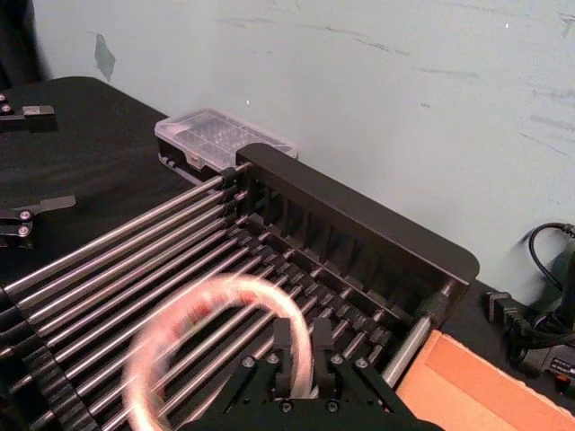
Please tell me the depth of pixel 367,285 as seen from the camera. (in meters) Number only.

0.29

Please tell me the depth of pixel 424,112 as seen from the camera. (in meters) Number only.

0.30

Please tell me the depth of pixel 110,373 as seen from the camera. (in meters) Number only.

0.24

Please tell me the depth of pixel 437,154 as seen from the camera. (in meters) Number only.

0.31

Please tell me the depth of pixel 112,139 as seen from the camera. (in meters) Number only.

0.49

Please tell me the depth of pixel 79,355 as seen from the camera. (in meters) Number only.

0.25

